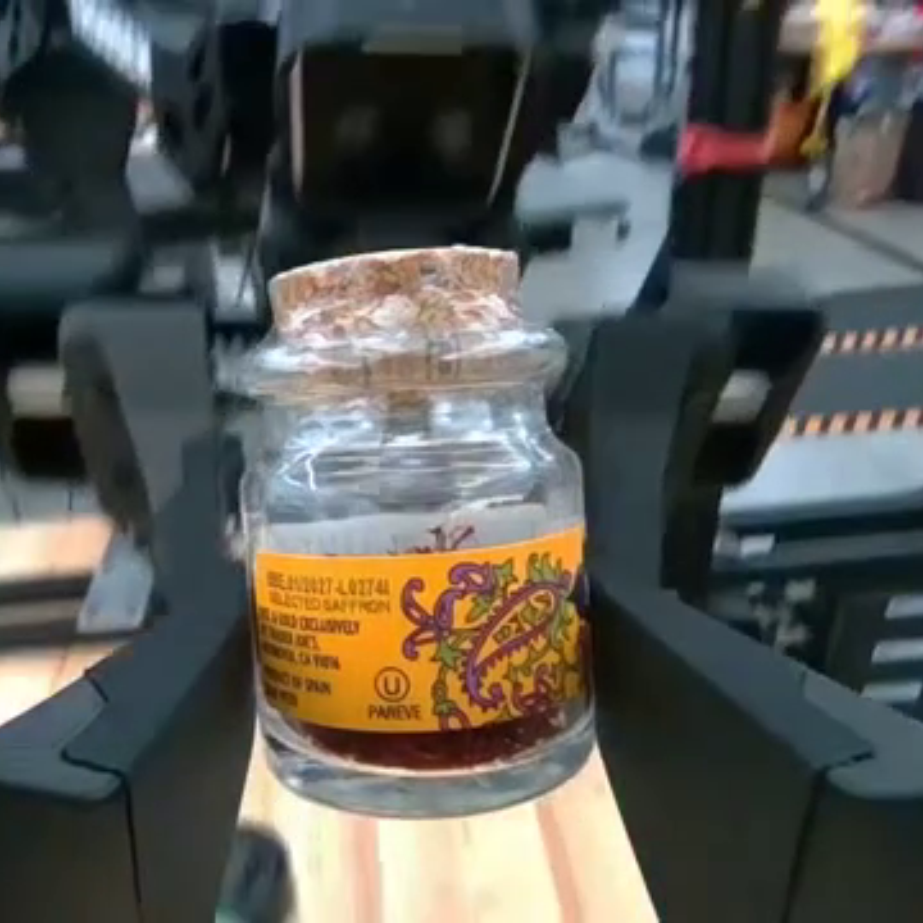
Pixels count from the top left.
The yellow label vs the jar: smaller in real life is the yellow label.
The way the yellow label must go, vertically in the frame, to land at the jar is up.
